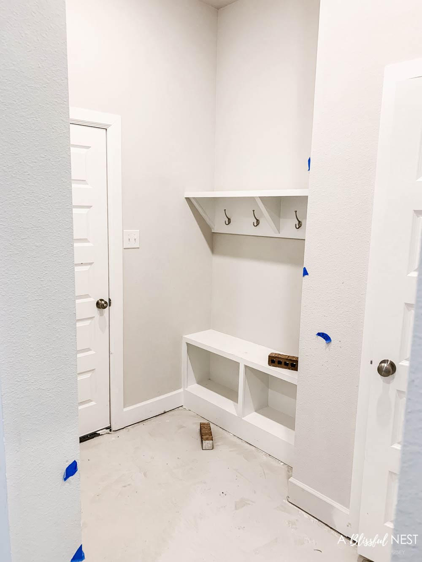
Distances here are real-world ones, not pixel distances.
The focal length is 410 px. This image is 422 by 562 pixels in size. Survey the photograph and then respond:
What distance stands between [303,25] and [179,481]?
2654mm

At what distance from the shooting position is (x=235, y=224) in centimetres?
287

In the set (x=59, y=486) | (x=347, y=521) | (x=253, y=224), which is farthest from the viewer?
(x=253, y=224)

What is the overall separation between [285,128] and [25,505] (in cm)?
231

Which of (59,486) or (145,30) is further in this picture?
(145,30)

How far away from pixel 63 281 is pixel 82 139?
1.57 meters

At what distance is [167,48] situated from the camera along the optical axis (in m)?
2.60

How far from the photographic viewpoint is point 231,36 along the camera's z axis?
276cm

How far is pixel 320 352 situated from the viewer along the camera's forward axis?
1894 mm

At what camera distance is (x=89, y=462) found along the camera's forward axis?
2.36 metres

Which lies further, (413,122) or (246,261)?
(246,261)

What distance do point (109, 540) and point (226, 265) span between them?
1.84 m

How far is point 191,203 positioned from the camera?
2908 millimetres

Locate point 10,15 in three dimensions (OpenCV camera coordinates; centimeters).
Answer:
(-42, -56, 87)

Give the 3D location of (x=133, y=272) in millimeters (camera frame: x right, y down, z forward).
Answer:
(-507, -55, 2666)

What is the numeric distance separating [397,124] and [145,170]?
5.20 ft

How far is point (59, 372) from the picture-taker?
41.5 inches

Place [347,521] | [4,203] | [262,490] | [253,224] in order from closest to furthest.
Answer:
[4,203], [347,521], [262,490], [253,224]

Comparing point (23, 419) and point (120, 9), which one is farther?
point (120, 9)

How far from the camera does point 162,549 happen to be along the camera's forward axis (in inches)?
69.9

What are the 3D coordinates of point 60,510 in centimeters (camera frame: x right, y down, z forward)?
(-41, 62, 110)

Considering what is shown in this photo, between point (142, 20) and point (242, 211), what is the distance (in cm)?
130

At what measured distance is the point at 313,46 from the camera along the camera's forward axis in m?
2.31
